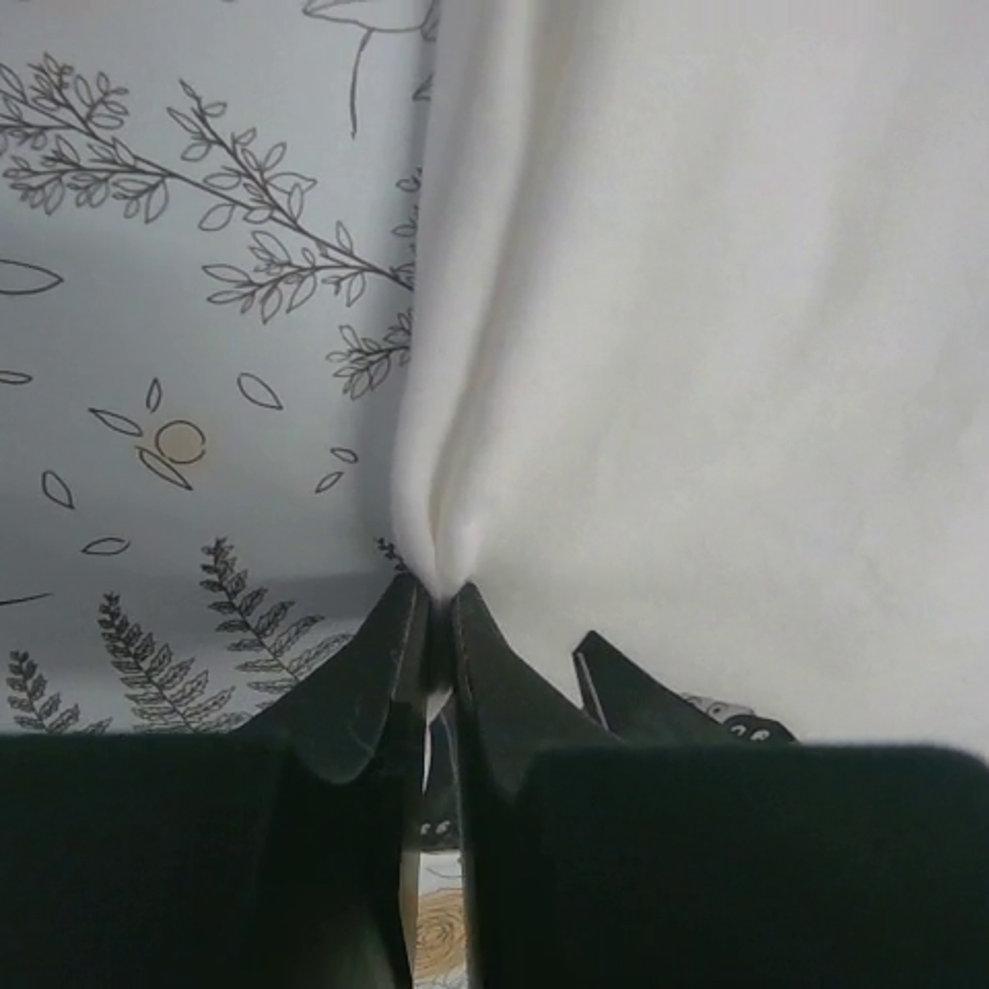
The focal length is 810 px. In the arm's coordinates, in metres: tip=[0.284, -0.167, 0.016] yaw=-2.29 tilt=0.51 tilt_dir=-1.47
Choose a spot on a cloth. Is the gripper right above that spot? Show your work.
Cloth: pixel (761, 396)
Spot straight below the gripper: (433, 599)
Offset right in the picture ~ 0.056 m
Offset up in the picture ~ 0.037 m
Picture right, in the arm's axes = (cos(yaw), sin(yaw)) = (cos(-2.29), sin(-2.29)) = (-0.659, -0.752)
Picture up, in the arm's axes = (-sin(yaw), cos(yaw)) = (0.752, -0.659)
Move = offset right * picture right + offset up * picture up = 0.056 * (-0.659, -0.752) + 0.037 * (0.752, -0.659) = (-0.009, -0.066) m
Goal = tip + move = (0.284, -0.167) + (-0.009, -0.066) = (0.275, -0.233) m
Length of the move = sqrt((-0.009)**2 + (-0.066)**2) = 0.067 m
Lined up (within 0.02 m)? 0.067 >= 0.02, so no
